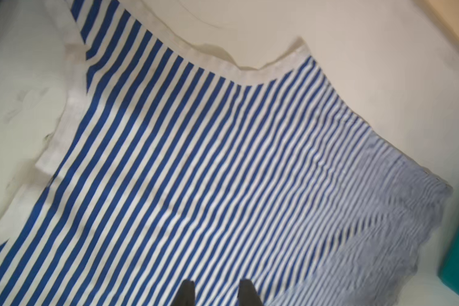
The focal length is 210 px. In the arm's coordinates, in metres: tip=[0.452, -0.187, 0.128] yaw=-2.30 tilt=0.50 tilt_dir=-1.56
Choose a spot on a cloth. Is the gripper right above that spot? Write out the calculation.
Cloth: at (221, 176)
Where the gripper would land: (174, 215)
Error right in the picture ~ 0.047 m
Error up in the picture ~ 0.034 m
Picture right, in the arm's axes = (cos(yaw), sin(yaw)) = (cos(-2.30), sin(-2.30)) = (-0.666, -0.746)
Picture up, in the arm's axes = (-sin(yaw), cos(yaw)) = (0.746, -0.666)
Move = error right * picture right + error up * picture up = 0.047 * (-0.666, -0.746) + 0.034 * (0.746, -0.666) = (-0.006, -0.058) m
Target = tip + move = (0.452, -0.187) + (-0.006, -0.058) = (0.446, -0.245) m
Length of the move = sqrt((-0.006)**2 + (-0.058)**2) = 0.058 m
Lined up (within 0.02 m)? 0.058 >= 0.02, so no
